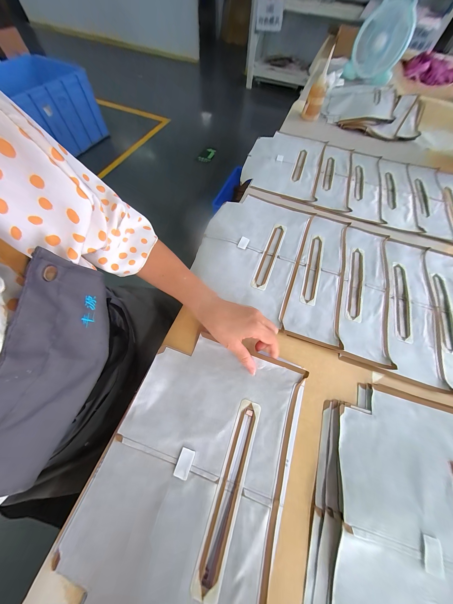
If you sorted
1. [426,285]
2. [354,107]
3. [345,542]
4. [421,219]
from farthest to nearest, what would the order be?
[354,107] → [421,219] → [426,285] → [345,542]

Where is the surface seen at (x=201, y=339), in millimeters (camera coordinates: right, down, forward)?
(-43, 65, 332)

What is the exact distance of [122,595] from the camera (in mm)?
204

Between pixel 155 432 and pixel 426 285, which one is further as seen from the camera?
pixel 426 285

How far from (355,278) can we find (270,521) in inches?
17.22

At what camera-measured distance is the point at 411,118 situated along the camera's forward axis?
2.280 feet

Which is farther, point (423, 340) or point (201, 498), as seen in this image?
point (423, 340)

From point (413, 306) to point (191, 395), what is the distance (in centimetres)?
47.4

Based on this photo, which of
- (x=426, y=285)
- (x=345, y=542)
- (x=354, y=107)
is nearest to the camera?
(x=345, y=542)

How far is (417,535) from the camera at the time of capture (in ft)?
0.749

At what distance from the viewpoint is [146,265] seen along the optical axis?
0.307 meters

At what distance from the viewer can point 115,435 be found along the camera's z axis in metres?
0.267

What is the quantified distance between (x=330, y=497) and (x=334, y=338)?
0.226 meters

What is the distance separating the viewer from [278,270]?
0.412m

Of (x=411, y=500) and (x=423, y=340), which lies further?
(x=423, y=340)

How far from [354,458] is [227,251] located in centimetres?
41.4

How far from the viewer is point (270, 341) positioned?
0.292 m

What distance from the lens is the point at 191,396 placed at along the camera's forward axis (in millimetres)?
301

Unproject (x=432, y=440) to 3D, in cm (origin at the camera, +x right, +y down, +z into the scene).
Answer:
(30.6, 20.6, 28.3)

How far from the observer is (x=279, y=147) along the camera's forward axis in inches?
24.29

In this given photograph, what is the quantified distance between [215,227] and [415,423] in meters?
0.517

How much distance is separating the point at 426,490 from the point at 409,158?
3.242 feet

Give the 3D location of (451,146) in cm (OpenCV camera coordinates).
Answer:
(82.3, -56.9, 69.6)
